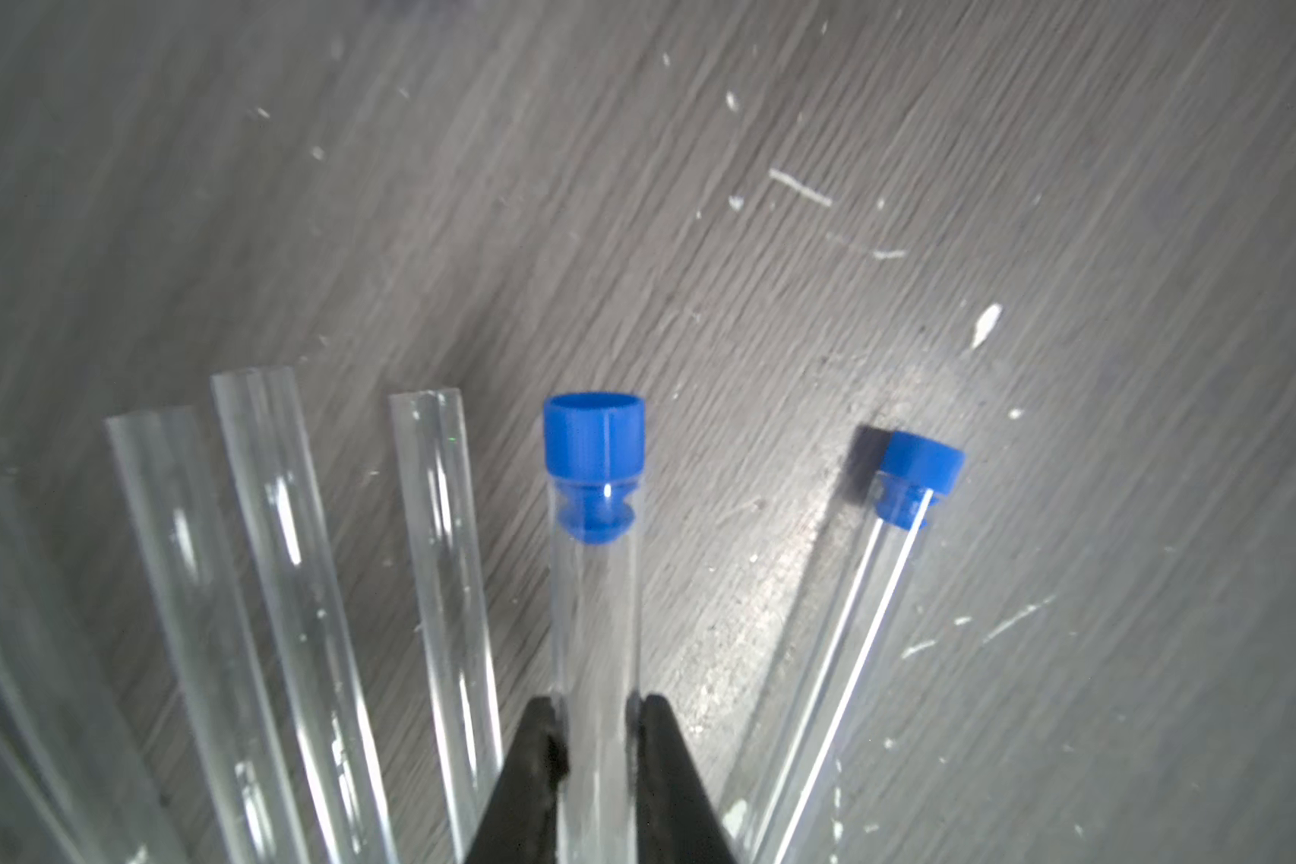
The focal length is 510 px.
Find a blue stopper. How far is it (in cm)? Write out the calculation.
Pixel: (921, 466)
Edge pixels: (897, 526), (931, 439)
Size in pixels = √((931 − 897)² + (526 − 439)²) = 93 px
Physical size ≈ 2.0 cm
Distance from the camera = focal length × physical size ÷ size in pixels = 510 × 2.0 ÷ 93 = 11.0 cm
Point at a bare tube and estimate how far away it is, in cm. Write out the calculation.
Pixel: (430, 432)
Edge pixels: (422, 630), (486, 621)
Size in pixels = √((486 − 422)² + (630 − 621)²) = 65 px
Physical size ≈ 1.6 cm
Distance from the camera = focal length × physical size ÷ size in pixels = 510 × 1.6 ÷ 65 = 12.6 cm
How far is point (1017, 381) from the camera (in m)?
0.127
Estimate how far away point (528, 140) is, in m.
0.117
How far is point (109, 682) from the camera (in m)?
0.126
